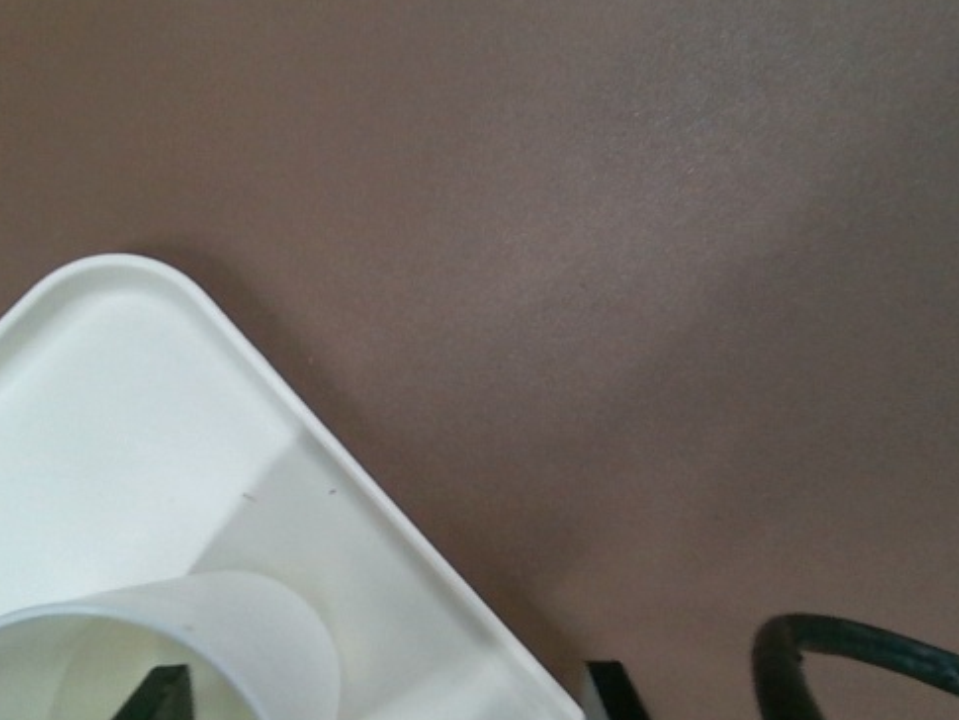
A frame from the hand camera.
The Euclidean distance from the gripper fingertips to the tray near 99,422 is 11 cm.
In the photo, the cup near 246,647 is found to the left of the gripper.
